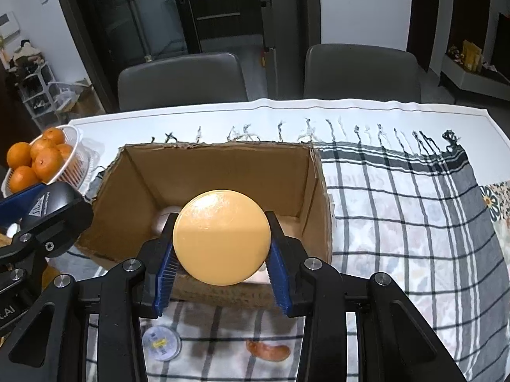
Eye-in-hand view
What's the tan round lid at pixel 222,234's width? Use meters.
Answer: 0.039 metres.
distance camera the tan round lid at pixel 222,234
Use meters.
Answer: 0.091 metres.
